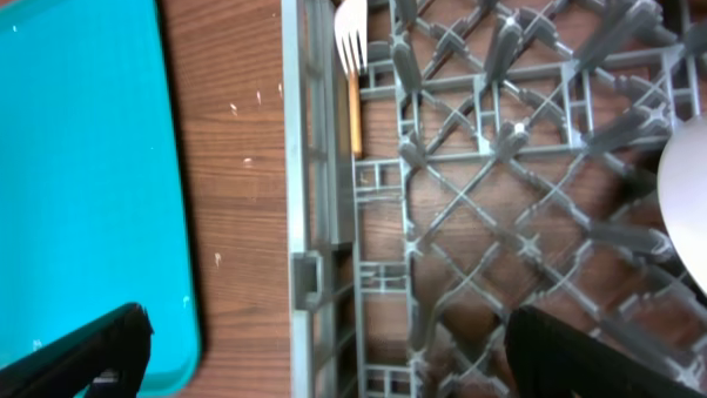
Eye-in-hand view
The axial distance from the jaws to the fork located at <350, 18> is 19.1 centimeters.
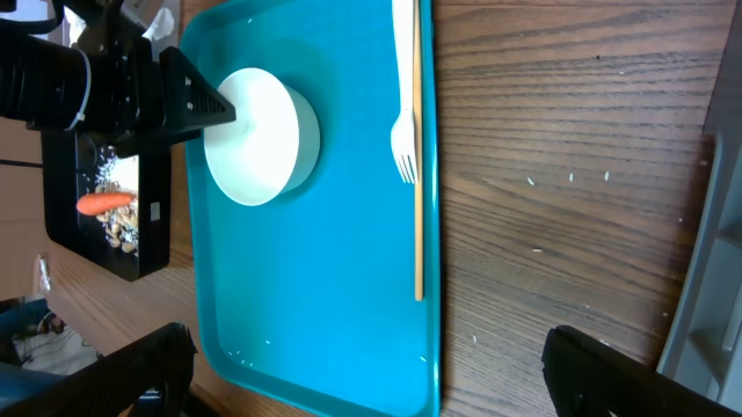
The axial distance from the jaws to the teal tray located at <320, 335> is 21.4 centimeters.
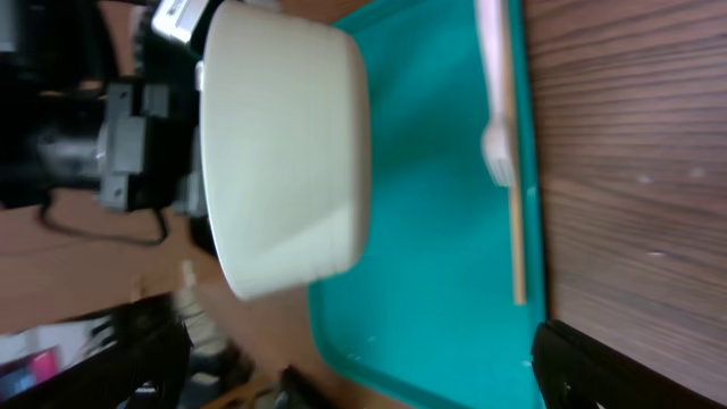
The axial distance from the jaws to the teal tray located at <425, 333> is 21.6 centimeters.
